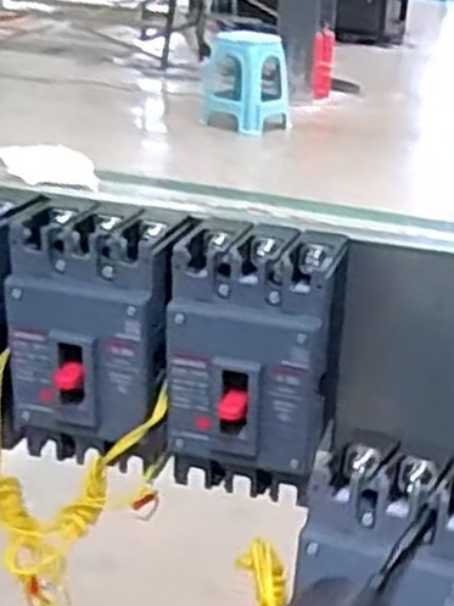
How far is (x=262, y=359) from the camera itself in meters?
0.442

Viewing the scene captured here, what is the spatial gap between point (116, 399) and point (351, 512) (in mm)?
151

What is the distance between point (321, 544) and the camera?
0.378m

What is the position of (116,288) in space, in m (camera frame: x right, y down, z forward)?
(-0.053, -0.007, 0.465)

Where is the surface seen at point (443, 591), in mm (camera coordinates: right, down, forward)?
(84, 112, 353)

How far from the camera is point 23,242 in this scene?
1.559ft

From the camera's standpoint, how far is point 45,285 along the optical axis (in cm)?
47.3

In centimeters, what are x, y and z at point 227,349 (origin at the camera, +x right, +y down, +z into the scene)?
(0.0, 2.2, 44.7)

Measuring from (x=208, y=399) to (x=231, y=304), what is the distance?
50 mm

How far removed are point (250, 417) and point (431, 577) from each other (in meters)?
0.129

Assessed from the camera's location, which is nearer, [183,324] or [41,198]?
[183,324]

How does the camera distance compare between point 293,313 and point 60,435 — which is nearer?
point 293,313

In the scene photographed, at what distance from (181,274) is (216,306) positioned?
23mm

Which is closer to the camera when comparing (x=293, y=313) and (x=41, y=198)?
(x=293, y=313)

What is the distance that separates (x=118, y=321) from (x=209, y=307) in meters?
0.047

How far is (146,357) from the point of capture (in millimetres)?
469

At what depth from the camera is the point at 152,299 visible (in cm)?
46.0

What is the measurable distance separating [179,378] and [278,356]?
5.4 centimetres

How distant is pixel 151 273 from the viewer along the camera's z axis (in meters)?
0.460

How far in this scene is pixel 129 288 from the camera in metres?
0.464

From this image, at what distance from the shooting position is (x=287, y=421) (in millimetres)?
452
